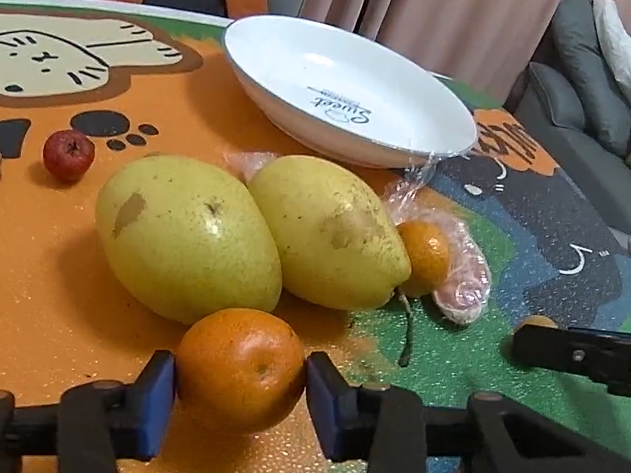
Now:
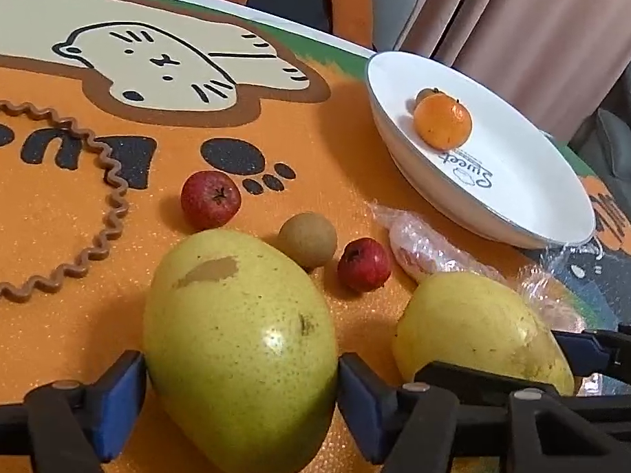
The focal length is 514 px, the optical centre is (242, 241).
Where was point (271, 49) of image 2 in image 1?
[147, 34]
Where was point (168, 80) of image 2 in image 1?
[47, 71]
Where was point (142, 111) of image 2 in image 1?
[20, 99]
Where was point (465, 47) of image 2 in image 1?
[385, 20]
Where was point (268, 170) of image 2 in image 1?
[132, 131]
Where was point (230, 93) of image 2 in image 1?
[102, 75]
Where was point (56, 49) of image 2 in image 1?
out of view
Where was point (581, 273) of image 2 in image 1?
[477, 191]
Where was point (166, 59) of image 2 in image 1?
[47, 55]
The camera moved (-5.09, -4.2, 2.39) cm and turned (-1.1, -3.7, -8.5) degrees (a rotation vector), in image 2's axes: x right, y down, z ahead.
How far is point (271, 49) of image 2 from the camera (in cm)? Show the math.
Same point in image 1: (147, 34)
Lens distortion: too large to triangulate
Estimated depth ~ 39.2 cm
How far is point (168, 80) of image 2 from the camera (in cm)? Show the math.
Same point in image 1: (47, 71)
Lens distortion: too large to triangulate
Estimated depth ~ 31.3 cm
